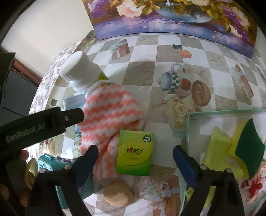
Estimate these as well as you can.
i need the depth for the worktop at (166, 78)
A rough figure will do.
17 cm

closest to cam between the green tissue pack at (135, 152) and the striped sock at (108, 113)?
the green tissue pack

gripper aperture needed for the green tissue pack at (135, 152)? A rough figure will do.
5 cm

